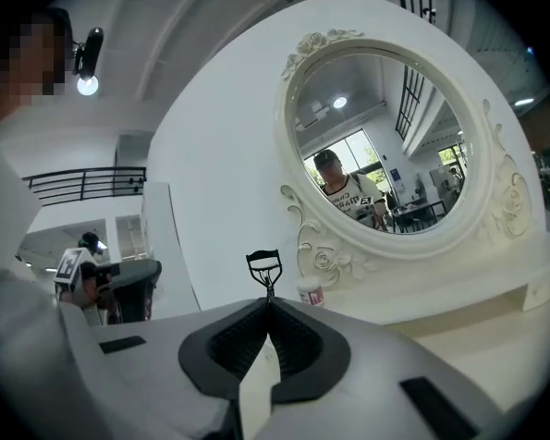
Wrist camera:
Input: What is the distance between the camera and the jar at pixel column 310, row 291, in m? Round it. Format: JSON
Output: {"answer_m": 0.26}
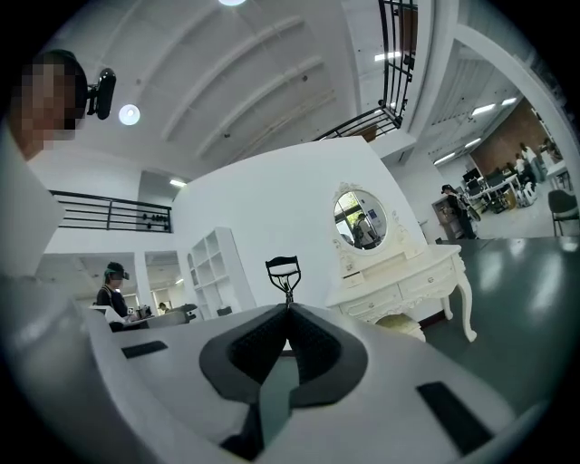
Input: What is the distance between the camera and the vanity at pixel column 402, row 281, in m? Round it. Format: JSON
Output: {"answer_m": 0.67}
